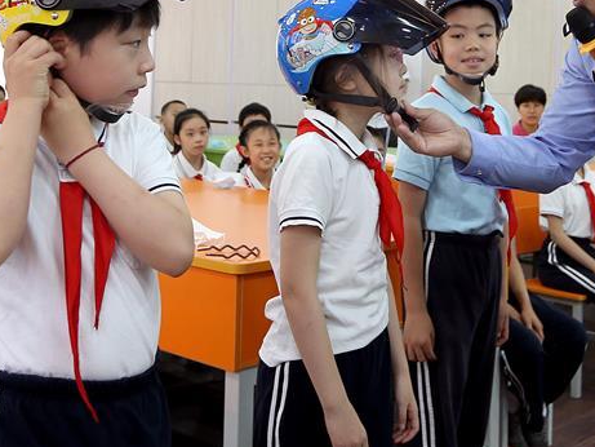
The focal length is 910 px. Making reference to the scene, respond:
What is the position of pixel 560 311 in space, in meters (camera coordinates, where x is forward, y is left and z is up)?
(3.44, -1.00, -0.33)

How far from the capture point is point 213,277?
229cm

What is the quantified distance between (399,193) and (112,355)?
1186 millimetres

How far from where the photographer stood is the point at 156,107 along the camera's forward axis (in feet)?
33.3

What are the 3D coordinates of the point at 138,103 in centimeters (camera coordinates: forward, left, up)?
(1030, 178, 135)

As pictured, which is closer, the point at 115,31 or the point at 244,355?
the point at 115,31

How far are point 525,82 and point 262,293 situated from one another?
5.12 metres

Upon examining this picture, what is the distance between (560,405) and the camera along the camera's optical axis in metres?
3.78

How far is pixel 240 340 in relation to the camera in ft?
7.34

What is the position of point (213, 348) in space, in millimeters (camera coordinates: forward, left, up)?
(2298, 207, -308)

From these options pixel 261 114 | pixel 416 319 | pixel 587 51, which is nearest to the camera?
pixel 587 51

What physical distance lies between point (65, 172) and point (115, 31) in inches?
7.7

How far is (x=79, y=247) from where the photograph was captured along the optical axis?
46.6 inches

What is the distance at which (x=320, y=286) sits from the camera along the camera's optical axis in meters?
1.69

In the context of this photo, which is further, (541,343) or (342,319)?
(541,343)

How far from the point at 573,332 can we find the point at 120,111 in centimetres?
252

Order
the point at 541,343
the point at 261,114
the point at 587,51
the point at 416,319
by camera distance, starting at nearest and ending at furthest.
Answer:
the point at 587,51, the point at 416,319, the point at 541,343, the point at 261,114

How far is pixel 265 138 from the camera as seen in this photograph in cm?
436

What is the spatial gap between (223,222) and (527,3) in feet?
15.2

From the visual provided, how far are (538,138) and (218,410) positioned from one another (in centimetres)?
216

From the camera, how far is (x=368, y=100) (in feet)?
5.53

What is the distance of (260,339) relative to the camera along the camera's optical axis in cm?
229

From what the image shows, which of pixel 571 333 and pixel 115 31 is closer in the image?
pixel 115 31
